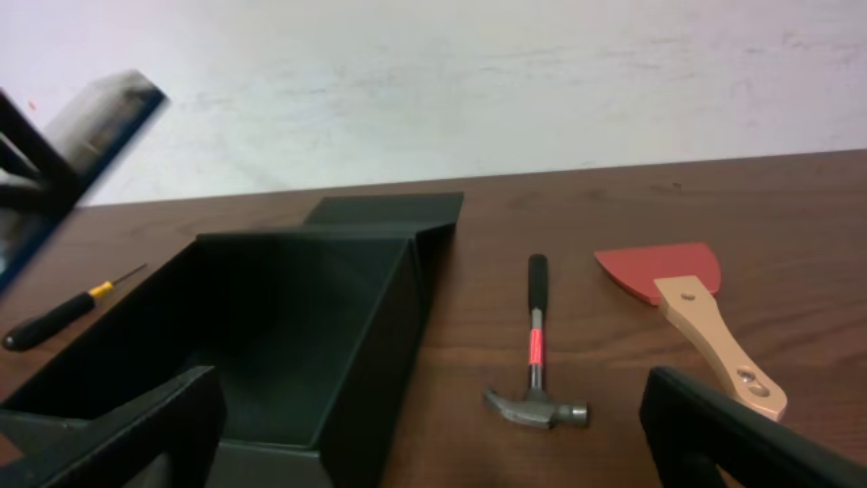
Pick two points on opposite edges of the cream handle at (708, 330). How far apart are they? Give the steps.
True size: about 12.5 cm
Opposite edges: (666, 278), (779, 419)
Size in the image = sqrt((779 - 666)^2 + (419 - 278)^2) = 181 px
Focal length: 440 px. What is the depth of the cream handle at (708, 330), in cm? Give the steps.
Depth = focal length * true size / size in the image = 440 * 12.5 / 181 = 30.4 cm
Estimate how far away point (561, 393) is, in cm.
29.0
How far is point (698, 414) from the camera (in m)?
0.076
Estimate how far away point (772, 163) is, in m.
0.531
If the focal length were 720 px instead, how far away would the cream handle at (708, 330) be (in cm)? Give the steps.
Depth = focal length * true size / size in the image = 720 * 12.5 / 181 = 49.7 cm
